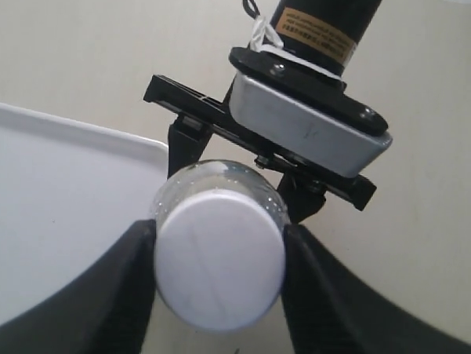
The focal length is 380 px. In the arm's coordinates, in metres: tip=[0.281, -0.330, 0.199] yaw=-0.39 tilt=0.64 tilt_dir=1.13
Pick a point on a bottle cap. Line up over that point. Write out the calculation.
Bottle cap: pixel (219, 259)
Going straight down, the gripper lands at: (210, 256)
Gap right in the image ≈ -0.002 m
Gap up in the image ≈ -0.002 m
Image right, in the arm's axes = (cos(yaw), sin(yaw)) = (cos(-0.39), sin(-0.39)) = (0.925, -0.380)
Image up, in the arm's axes = (-sin(yaw), cos(yaw)) = (0.380, 0.925)
Move = gap right * image right + gap up * image up = -0.002 * (0.925, -0.380) + (-0.002) * (0.380, 0.925) = (-0.003, -0.001) m
Goal = tip + move = (0.281, -0.330) + (-0.003, -0.001) = (0.278, -0.331) m
Length of the move = sqrt((-0.003)^2 + (-0.001)^2) = 0.003 m
Lined up to begin with (within 0.02 m)? 0.003 < 0.02, so yes
